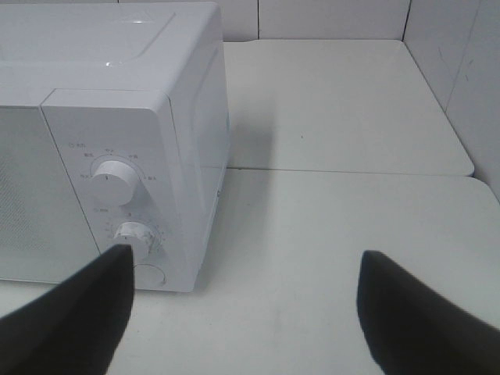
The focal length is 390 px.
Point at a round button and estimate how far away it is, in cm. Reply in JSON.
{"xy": [115, 181], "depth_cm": 32.3}
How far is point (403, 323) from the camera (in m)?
0.10
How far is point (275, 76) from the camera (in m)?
0.88
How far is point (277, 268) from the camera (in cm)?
47.3
